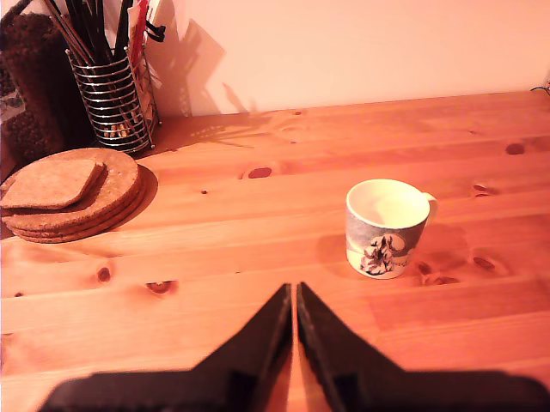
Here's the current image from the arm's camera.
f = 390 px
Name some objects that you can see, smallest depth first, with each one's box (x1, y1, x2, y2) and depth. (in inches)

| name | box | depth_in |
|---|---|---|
| round cork trivet | [7, 178, 146, 238] | 17.5 |
| square cork coaster | [0, 159, 104, 209] | 18.2 |
| round cork trivet | [12, 187, 146, 244] | 19.2 |
| round cork trivet | [3, 148, 139, 231] | 19.3 |
| metal wire utensil holder | [66, 46, 161, 153] | 21.7 |

